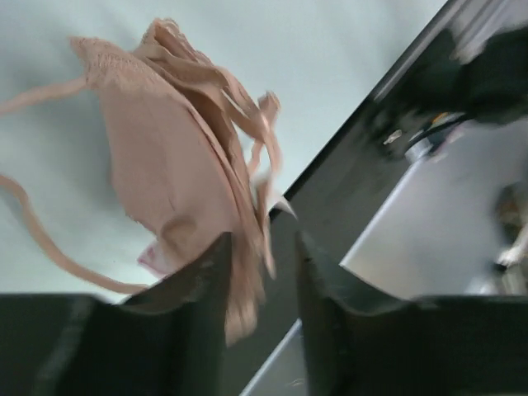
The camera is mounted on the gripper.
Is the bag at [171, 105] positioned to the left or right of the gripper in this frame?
left

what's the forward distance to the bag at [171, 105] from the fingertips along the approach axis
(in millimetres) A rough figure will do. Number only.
43

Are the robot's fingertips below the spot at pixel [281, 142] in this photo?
yes

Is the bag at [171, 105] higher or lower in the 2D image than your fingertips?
higher

